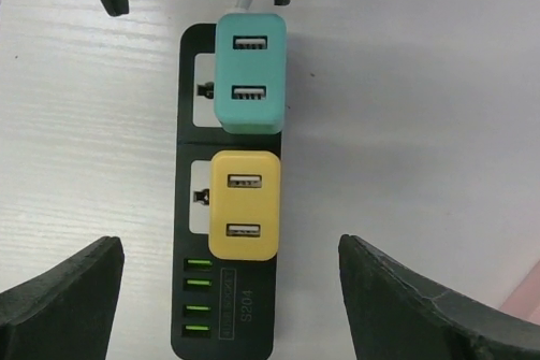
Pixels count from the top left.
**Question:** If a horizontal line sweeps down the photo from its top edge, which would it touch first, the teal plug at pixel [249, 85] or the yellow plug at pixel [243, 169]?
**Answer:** the teal plug

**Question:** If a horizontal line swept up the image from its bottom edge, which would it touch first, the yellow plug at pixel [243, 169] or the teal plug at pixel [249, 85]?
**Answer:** the yellow plug

